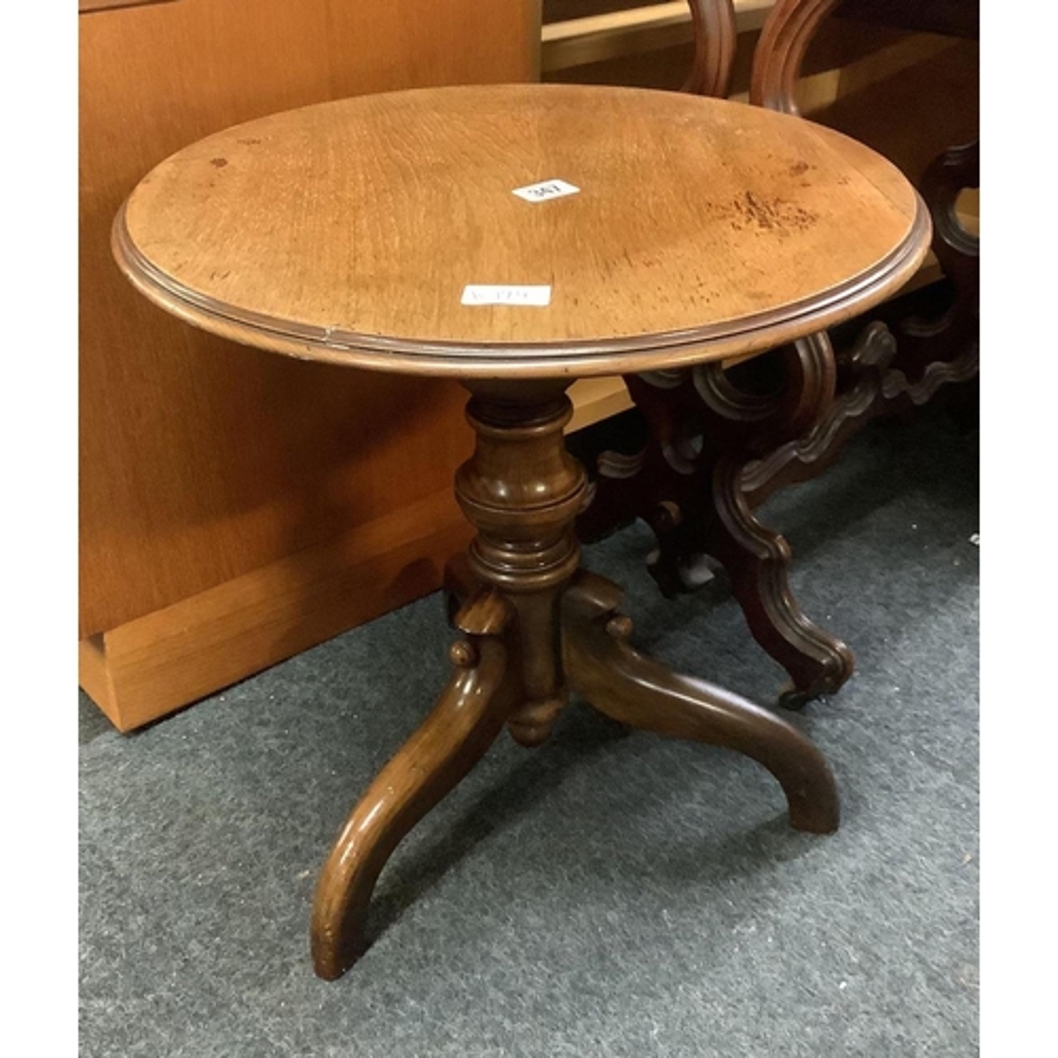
From end to end, how long is the small paper sticker at [506, 295]? Give it in metres.
~0.06 meters
Would the table leg foot at [409, 794] make it through a 0.1 meters-wide passage? Return a boolean.
true
Which is nearest the camera out of the small paper sticker at [506, 295] and the table leg foot at [409, 794]?
the small paper sticker
